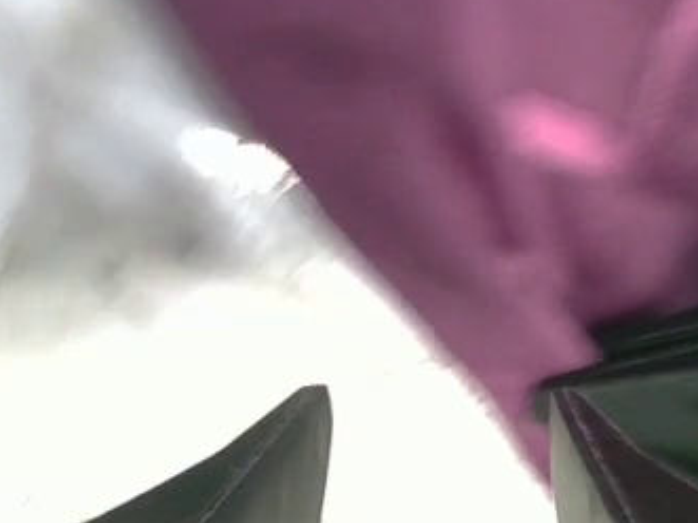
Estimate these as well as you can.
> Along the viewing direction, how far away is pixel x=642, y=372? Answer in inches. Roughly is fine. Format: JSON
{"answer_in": 7}
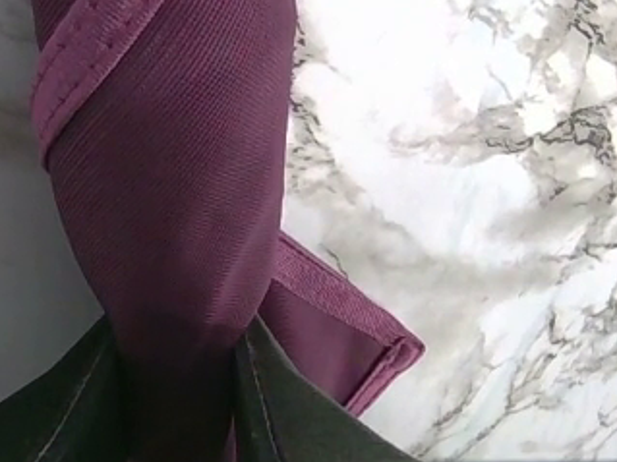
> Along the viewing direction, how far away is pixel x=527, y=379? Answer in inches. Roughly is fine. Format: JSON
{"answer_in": 12}
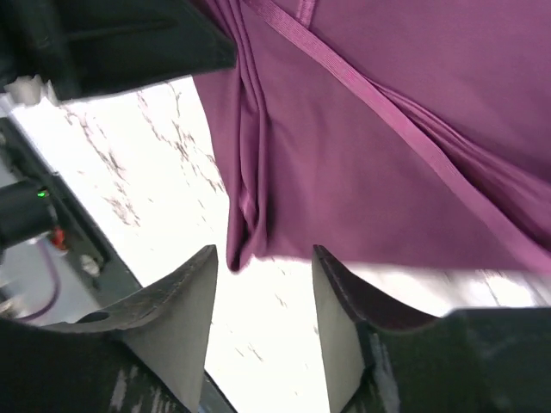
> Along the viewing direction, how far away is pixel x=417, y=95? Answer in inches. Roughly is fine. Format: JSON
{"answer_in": 6}
